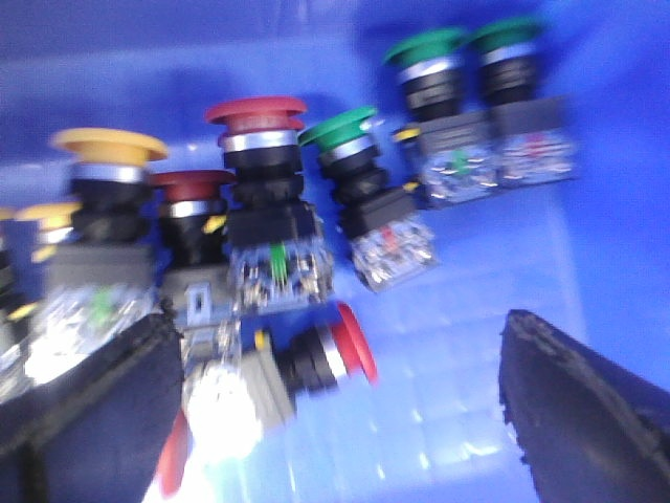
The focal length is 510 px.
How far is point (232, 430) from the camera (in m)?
0.206
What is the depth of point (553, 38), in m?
0.244
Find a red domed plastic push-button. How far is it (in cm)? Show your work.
Position in the image: (348, 334)
Endpoints: (339, 350), (365, 339)
Size in pixels = sqrt((365 - 339)^2 + (350 - 339)^2) = 28 px
Actual size: about 1.2 cm
Distance = focal length * actual size / size in pixels = 510 * 1.2 / 28 = 21.9 cm
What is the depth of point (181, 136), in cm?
23.4
